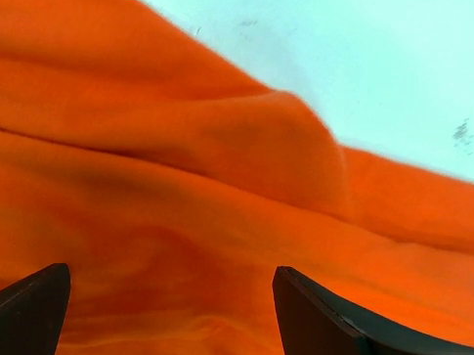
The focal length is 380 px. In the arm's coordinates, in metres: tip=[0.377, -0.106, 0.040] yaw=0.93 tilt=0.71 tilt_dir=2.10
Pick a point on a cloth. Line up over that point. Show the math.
Cloth: at (56, 126)
Spot straight below the gripper: (160, 262)
Offset right in the image ≈ -0.039 m
Offset up in the image ≈ 0.056 m
Image right, in the arm's axes = (cos(yaw), sin(yaw)) = (cos(0.93), sin(0.93)) = (0.598, 0.802)
Image up, in the arm's axes = (-sin(yaw), cos(yaw)) = (-0.802, 0.598)
Move = offset right × image right + offset up × image up = -0.039 × (0.598, 0.802) + 0.056 × (-0.802, 0.598) = (-0.068, 0.002) m
Target = tip + move = (0.377, -0.106) + (-0.068, 0.002) = (0.309, -0.104) m
Length of the move = √((-0.068)² + 0.002²) = 0.068 m
Lined up already (within 0.02 m)? 0.068 ≥ 0.02, so no
